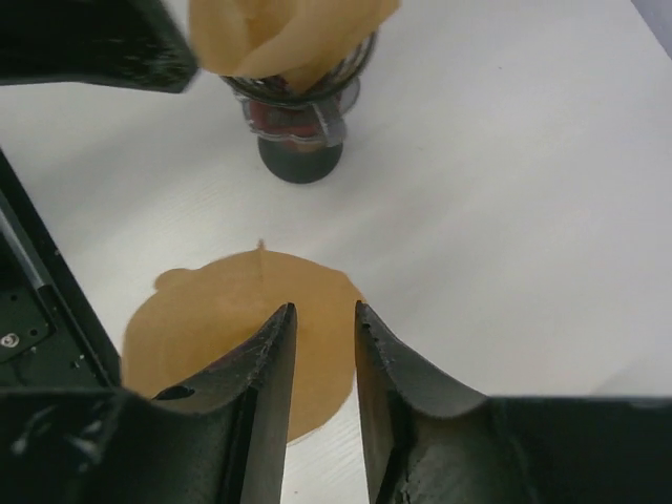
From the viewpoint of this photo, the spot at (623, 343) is forty-five centimetres away.
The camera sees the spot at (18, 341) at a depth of forty centimetres.
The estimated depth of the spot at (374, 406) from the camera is eleven centimetres.
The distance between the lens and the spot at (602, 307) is forty-five centimetres.
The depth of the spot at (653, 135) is forty-seven centimetres.
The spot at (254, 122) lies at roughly thirty-one centimetres from the camera.
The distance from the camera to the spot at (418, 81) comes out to forty-six centimetres.
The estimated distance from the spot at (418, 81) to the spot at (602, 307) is thirty-two centimetres.
